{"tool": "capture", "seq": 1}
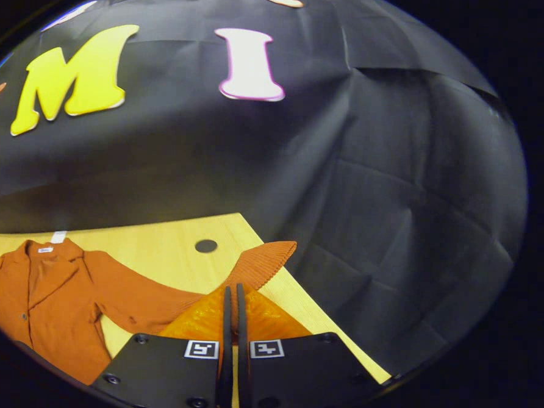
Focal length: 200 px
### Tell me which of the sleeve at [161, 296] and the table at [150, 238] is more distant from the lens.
the table

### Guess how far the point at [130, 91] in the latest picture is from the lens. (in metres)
0.263 metres

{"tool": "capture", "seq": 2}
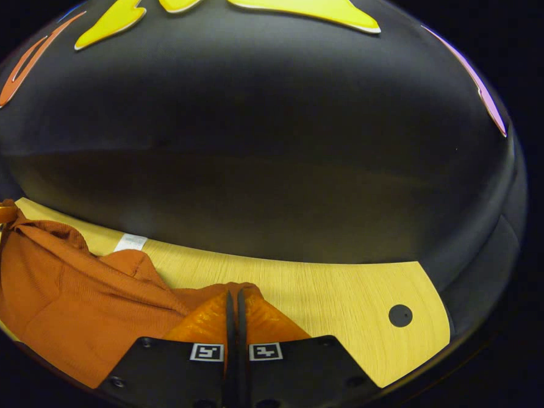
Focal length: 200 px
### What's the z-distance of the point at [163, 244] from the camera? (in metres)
0.270 metres

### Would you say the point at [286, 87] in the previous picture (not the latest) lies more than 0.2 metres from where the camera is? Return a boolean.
true

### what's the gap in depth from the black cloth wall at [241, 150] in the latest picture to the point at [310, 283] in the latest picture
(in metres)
0.102 metres

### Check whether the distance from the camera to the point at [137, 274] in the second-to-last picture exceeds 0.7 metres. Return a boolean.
false

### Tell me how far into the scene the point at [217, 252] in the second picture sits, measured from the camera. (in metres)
0.284 metres

